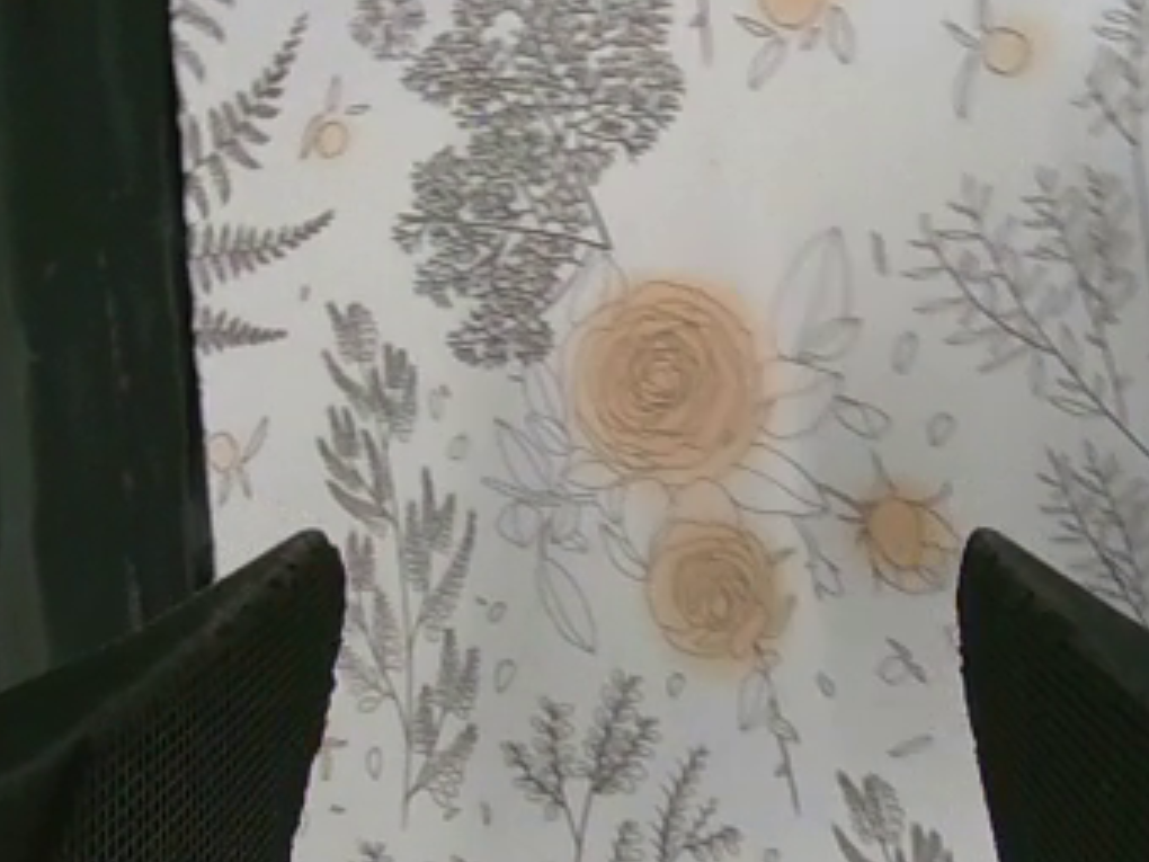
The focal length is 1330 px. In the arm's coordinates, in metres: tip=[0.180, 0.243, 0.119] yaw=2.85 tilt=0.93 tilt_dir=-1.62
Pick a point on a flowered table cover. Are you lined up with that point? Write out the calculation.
Flowered table cover: at (785, 21)
Spot straight below the gripper: (823, 503)
Error right in the picture ≈ -0.006 m
Error up in the picture ≈ 0.091 m
Picture right, in the arm's axes = (cos(yaw), sin(yaw)) = (cos(2.85), sin(2.85)) = (-0.958, 0.287)
Picture up, in the arm's axes = (-sin(yaw), cos(yaw)) = (-0.287, -0.958)
Move = error right * picture right + error up * picture up = -0.006 * (-0.958, 0.287) + 0.091 * (-0.287, -0.958) = (-0.020, -0.089) m
Target = tip + move = (0.180, 0.243) + (-0.020, -0.089) = (0.160, 0.154) m
Length of the move = sqrt((-0.020)^2 + (-0.089)^2) = 0.091 m
Lined up (within 0.02 m)? 0.091 >= 0.02, so no
